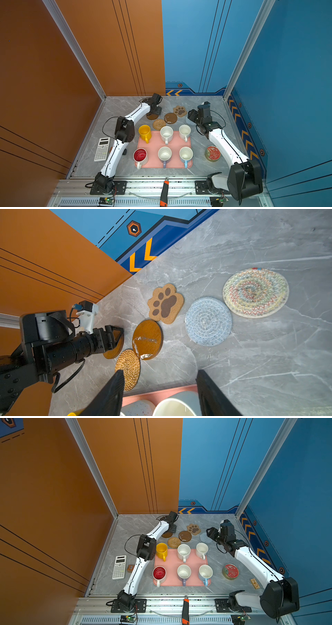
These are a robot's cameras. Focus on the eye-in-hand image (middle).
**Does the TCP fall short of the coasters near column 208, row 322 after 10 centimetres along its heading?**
Yes.

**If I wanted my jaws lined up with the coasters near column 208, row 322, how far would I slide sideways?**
Right by 4.3 inches.

